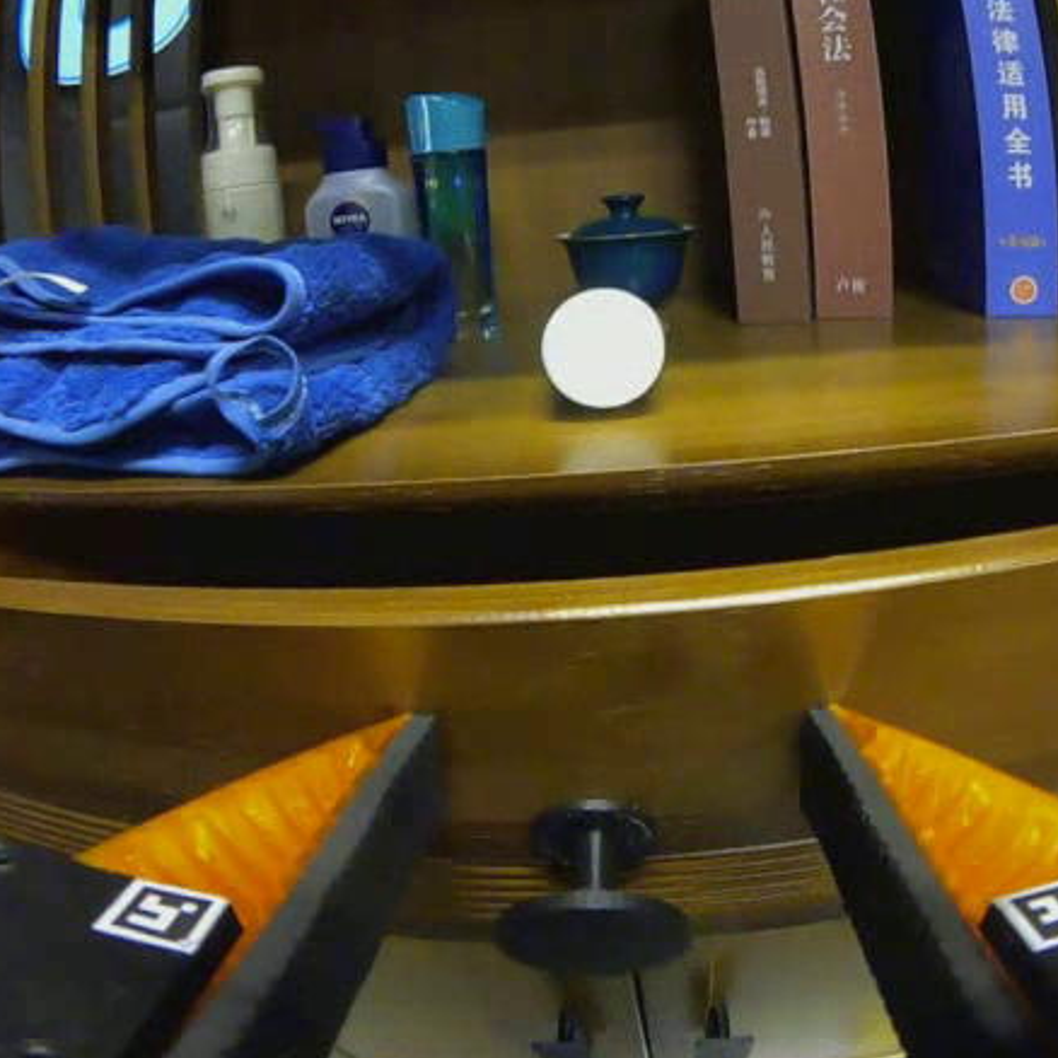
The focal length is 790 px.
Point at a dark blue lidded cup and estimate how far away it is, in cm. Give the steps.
Position in the image: (626, 245)
Opposite edges: (565, 232), (685, 260)
Size in pixels = sqrt((685 - 565)**2 + (260 - 232)**2) = 123 px
Physical size ~ 6.3 cm
Distance from the camera = focal length * physical size / size in pixels = 790 * 6.3 / 123 = 40.5 cm
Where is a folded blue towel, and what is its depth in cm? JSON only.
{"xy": [172, 344], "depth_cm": 19.8}
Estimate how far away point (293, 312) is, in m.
0.211
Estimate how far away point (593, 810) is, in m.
0.141
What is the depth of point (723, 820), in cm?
14.7
